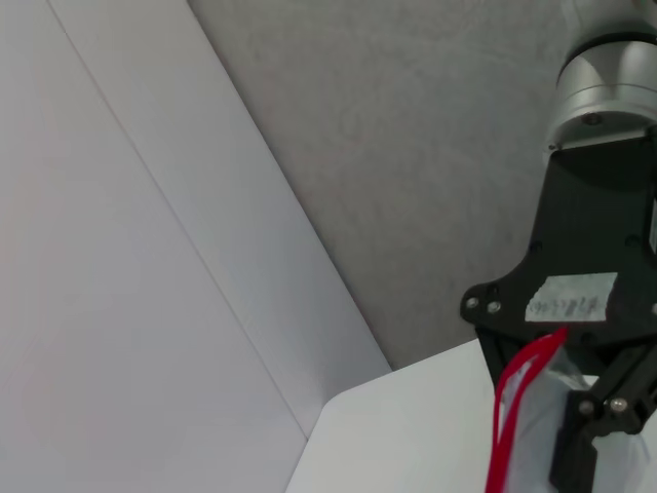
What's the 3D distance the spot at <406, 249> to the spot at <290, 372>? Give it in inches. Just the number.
12

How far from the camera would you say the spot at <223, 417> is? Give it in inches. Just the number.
25

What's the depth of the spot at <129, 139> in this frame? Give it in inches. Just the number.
26

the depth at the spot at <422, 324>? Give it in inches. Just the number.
40

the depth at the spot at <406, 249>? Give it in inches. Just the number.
39

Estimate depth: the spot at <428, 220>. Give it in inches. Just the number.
38

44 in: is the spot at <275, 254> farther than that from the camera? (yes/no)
no

